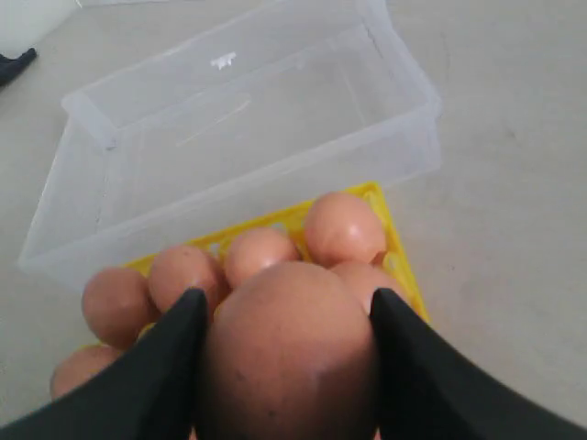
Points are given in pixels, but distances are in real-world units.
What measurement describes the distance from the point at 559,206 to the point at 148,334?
0.250m

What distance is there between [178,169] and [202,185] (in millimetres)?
47

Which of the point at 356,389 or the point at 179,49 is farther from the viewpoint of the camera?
the point at 179,49

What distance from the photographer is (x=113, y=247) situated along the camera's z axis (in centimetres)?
32.2

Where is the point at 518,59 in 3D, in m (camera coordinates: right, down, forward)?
(0.177, -0.111, 0.356)

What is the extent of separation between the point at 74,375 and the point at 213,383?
180mm

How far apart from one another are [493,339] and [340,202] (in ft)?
0.334

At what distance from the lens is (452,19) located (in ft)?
1.406

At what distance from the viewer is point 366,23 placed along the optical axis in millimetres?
476

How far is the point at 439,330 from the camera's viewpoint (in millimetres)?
240

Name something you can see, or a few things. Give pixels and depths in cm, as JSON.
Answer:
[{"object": "tray", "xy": [393, 240], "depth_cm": 24.8}, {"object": "seated eggs", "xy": [341, 228], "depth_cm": 22.2}, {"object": "box", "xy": [276, 175], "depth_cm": 28.7}]

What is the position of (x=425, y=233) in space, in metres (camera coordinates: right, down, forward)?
(0.083, 0.020, 0.282)

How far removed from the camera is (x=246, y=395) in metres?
0.085

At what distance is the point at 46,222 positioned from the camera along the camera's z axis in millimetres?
388

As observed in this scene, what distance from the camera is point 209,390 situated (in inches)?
3.56

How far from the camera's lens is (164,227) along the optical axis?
0.314 metres

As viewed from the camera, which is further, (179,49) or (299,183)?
(179,49)

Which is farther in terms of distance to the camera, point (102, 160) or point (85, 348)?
point (102, 160)
